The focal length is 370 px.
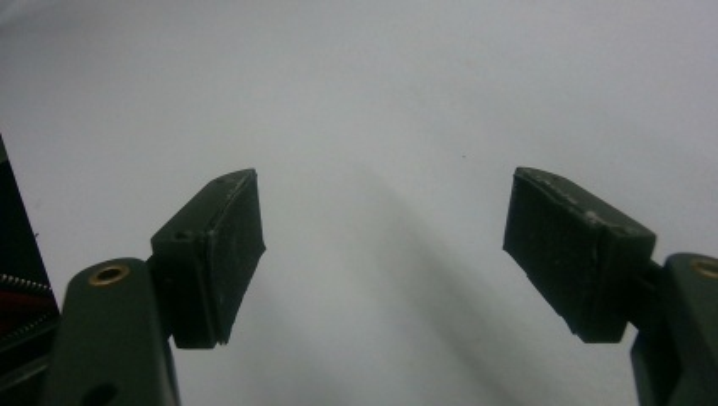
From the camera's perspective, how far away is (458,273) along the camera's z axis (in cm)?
14.5

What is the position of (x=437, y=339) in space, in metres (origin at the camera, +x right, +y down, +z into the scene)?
(0.029, 0.050, 0.135)

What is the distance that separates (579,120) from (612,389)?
0.366ft

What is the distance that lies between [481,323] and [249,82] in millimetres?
184

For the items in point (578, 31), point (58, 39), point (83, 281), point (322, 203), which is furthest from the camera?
point (58, 39)

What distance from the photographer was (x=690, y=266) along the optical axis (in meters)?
0.067

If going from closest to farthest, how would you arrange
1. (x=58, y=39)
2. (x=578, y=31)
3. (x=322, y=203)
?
(x=322, y=203)
(x=578, y=31)
(x=58, y=39)

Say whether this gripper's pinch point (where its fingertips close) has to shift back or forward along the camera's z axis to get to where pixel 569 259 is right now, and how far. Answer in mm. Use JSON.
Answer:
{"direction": "back", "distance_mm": 35}

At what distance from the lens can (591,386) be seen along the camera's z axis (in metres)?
0.119

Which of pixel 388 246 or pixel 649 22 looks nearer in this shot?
pixel 388 246

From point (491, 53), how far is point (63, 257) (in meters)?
0.247

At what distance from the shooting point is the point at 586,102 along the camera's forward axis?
0.172 metres

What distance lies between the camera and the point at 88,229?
191 millimetres

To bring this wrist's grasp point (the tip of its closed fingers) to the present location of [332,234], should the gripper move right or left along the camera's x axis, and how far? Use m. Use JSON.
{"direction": "left", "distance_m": 0.020}

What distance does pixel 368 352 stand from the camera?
13.7 cm

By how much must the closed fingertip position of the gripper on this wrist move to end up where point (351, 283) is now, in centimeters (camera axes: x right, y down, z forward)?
(-1.2, 2.7, 3.9)

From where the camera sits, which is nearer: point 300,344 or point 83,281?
point 83,281

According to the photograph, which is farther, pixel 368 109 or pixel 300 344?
pixel 368 109

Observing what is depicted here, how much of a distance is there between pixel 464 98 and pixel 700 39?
0.373ft

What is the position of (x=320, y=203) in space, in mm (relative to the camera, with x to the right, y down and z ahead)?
(-18, 1, 173)

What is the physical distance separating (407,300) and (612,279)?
83 mm

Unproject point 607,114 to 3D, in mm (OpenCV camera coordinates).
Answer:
(113, -40, 167)

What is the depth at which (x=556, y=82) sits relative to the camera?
0.181m

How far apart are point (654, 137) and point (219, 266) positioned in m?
0.180

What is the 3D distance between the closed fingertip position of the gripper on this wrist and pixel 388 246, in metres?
0.046

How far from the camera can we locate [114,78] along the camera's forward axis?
0.250 meters

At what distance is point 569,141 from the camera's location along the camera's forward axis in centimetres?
16.4
